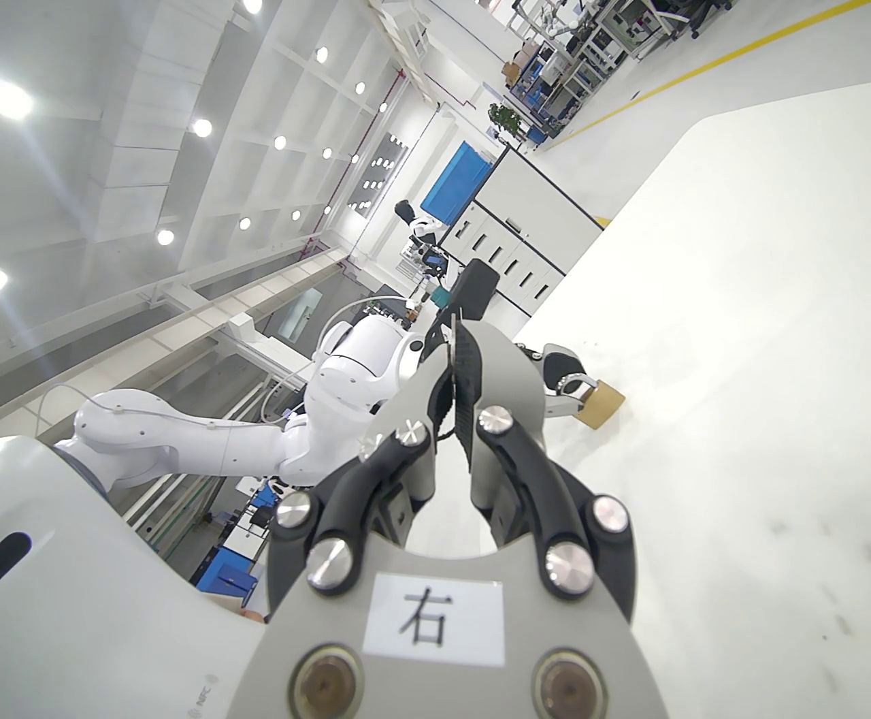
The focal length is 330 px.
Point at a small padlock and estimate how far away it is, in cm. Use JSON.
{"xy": [599, 406], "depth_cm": 31.4}
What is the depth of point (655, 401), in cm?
27.7
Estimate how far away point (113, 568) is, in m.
0.307
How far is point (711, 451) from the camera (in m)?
0.211
